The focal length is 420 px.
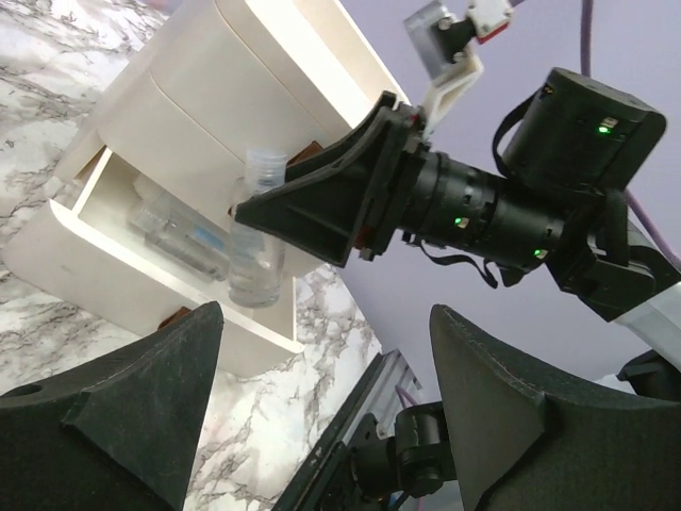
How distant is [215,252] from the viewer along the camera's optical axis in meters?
0.456

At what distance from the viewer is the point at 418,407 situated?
0.497 meters

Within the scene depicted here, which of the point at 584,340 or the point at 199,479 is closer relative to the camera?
the point at 199,479

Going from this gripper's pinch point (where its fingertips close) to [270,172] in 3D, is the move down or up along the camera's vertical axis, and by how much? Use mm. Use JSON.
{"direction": "up", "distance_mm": 77}

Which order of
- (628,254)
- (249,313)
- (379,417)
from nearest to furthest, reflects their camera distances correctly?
(628,254) < (249,313) < (379,417)

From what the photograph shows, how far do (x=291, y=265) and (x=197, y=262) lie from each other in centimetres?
10.3

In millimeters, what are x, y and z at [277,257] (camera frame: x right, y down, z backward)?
(-49, -3, -304)

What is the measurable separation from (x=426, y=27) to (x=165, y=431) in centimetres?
22.9

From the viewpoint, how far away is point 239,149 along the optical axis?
0.366 m

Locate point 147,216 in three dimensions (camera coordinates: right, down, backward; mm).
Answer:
(-196, -44, -413)

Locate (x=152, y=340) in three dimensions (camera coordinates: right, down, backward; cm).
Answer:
(-5.0, 2.1, -10.7)

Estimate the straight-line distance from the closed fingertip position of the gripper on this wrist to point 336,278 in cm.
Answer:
62.6

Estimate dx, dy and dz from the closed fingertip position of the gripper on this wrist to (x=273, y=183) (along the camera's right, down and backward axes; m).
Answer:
(-0.041, -0.071, -0.134)

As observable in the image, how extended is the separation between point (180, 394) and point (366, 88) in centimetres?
49.1

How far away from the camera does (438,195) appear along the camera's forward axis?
261mm

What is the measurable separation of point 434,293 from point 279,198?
1.834ft

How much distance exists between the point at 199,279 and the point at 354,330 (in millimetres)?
335

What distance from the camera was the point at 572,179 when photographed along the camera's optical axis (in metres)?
0.245

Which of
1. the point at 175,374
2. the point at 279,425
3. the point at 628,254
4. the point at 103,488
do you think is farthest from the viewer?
the point at 279,425

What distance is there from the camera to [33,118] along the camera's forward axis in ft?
1.318

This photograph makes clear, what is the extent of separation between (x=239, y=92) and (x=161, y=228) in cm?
17.2

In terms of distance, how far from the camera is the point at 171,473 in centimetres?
10.6

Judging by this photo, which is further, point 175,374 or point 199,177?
point 199,177

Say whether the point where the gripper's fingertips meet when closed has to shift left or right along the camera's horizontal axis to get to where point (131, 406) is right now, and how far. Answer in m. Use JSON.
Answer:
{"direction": "left", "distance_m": 0.038}

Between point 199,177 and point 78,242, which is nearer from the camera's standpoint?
point 78,242

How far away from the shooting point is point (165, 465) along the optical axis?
0.102 metres

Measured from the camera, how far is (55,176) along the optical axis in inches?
15.37
